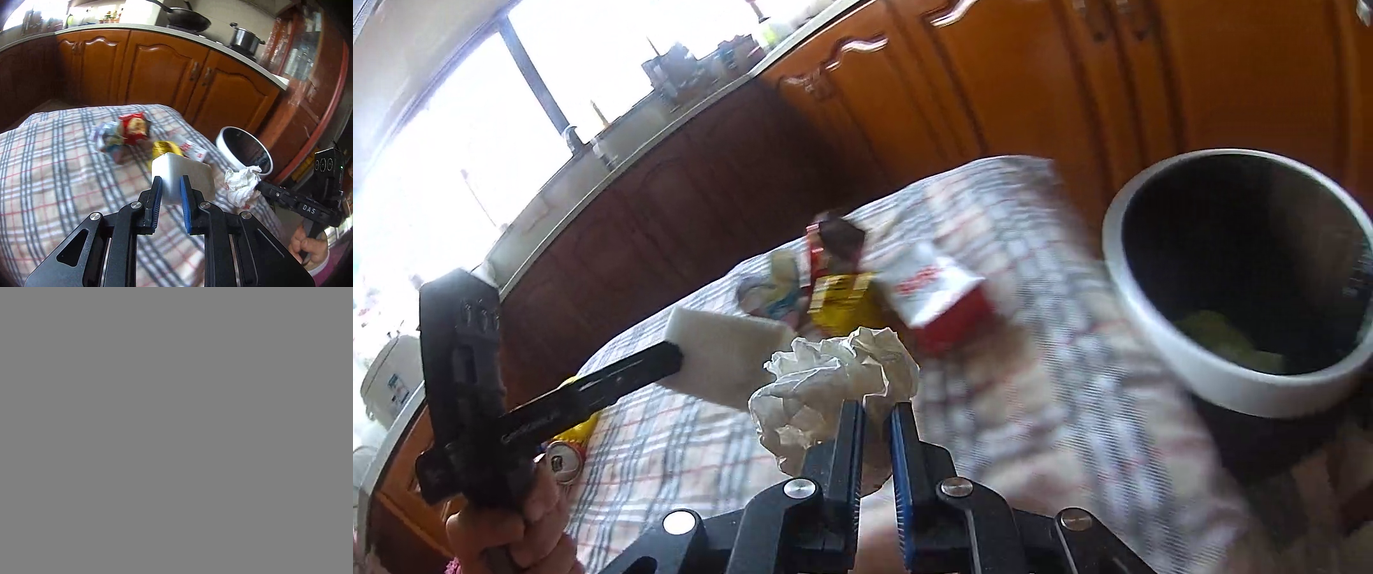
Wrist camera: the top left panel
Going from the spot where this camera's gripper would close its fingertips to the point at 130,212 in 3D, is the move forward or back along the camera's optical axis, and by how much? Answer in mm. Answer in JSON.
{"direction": "back", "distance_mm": 60}

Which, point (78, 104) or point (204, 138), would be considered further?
point (78, 104)

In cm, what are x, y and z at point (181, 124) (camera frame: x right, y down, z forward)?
(3.0, -5.6, 36.0)

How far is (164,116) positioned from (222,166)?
201 millimetres

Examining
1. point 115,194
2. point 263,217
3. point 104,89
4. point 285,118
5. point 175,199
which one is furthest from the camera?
point 104,89

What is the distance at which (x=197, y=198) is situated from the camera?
8.8 centimetres

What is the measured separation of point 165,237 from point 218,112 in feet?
2.343

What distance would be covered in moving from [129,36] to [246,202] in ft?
2.876

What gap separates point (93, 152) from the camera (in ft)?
0.743

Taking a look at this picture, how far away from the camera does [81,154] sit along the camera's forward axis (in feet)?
0.696

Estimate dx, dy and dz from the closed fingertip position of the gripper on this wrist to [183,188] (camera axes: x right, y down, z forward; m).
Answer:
(0.010, -0.002, -0.030)

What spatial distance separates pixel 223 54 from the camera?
531 millimetres

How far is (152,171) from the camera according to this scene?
13.3 cm

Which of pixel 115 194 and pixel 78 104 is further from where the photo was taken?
pixel 78 104

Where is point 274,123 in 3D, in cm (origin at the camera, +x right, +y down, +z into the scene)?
(62.8, -12.9, 63.8)

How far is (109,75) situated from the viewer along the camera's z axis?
74.1cm

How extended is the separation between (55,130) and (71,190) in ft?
0.517

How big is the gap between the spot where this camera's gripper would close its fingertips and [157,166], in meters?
0.018

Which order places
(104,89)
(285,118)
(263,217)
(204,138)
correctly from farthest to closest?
(104,89), (285,118), (204,138), (263,217)

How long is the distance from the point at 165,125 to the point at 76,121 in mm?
223

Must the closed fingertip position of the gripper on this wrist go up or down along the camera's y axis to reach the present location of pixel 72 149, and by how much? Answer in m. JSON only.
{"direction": "up", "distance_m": 0.026}

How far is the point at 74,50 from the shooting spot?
0.648 meters

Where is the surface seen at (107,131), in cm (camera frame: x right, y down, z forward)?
(-10.1, -2.2, 20.3)

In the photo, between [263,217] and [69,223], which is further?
[263,217]

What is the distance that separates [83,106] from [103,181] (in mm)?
1040

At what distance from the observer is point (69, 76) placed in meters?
0.794

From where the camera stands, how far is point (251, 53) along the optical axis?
63.0 cm
